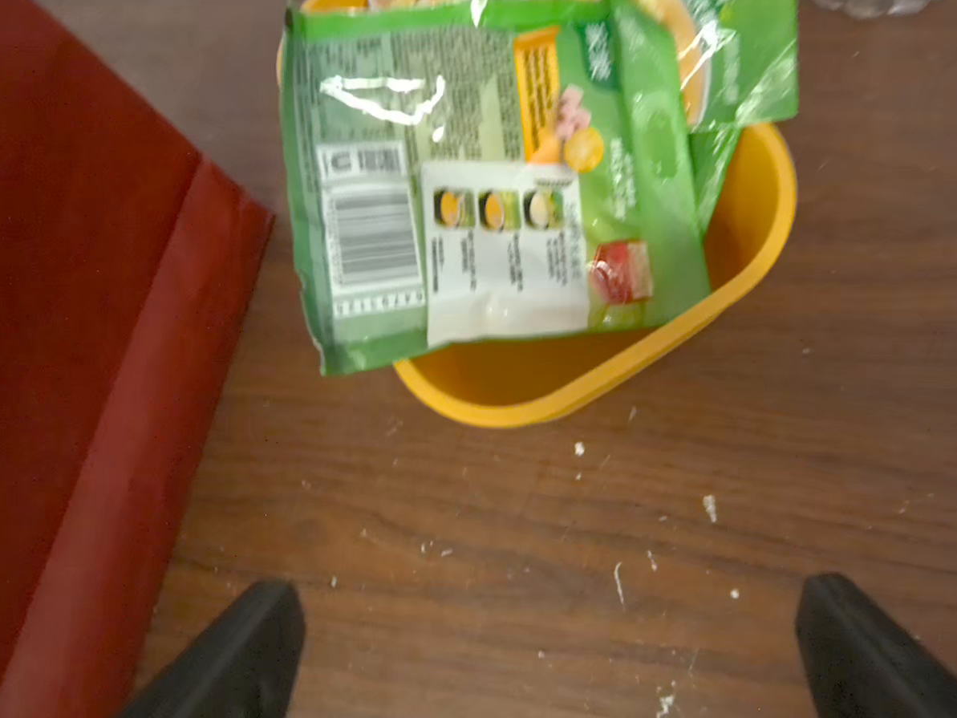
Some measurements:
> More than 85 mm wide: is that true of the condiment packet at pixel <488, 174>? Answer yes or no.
Yes.
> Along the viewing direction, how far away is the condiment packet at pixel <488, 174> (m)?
In this image, the depth of the condiment packet at pixel <488, 174> is roughly 0.207 m.
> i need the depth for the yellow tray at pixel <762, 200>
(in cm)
Measured from the camera, the yellow tray at pixel <762, 200> is 21.5 cm away.
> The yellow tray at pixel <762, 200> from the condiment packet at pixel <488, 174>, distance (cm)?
The condiment packet at pixel <488, 174> lies at a distance from the yellow tray at pixel <762, 200> of about 10.9 cm.
